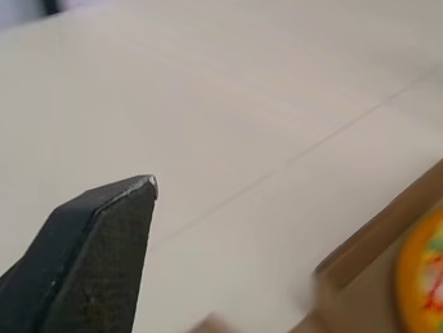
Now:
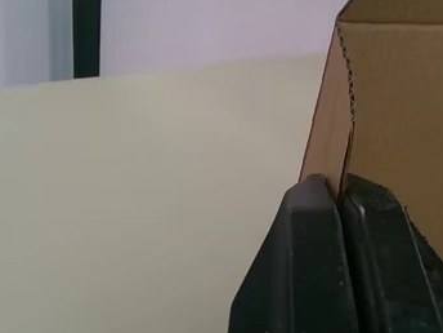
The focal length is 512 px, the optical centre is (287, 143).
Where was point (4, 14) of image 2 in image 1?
out of view
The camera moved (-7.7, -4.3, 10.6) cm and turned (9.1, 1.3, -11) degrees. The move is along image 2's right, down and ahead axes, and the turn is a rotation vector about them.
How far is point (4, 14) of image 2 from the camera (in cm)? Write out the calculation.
Match in image 1: out of view, so can't triangulate
Depth by eye ≈ 65.2 cm
